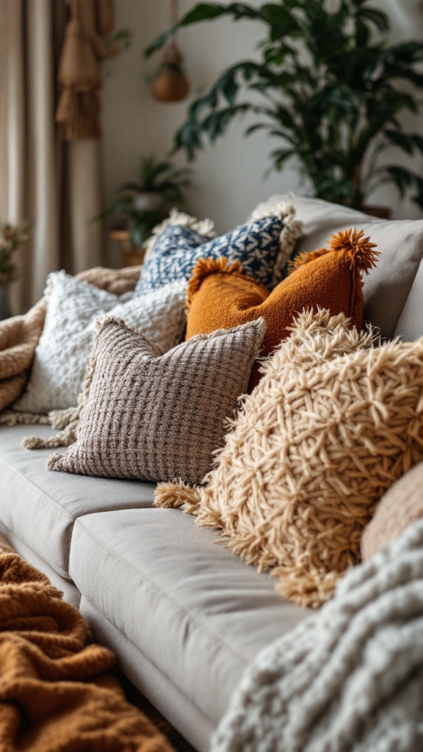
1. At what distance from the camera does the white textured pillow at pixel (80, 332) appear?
Close to 300 centimeters.
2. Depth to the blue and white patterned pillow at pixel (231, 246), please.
Around 289 centimeters.
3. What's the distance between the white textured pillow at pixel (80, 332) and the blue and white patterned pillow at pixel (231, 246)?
approx 45 centimeters
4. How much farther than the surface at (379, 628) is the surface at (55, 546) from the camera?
67 centimeters more distance.
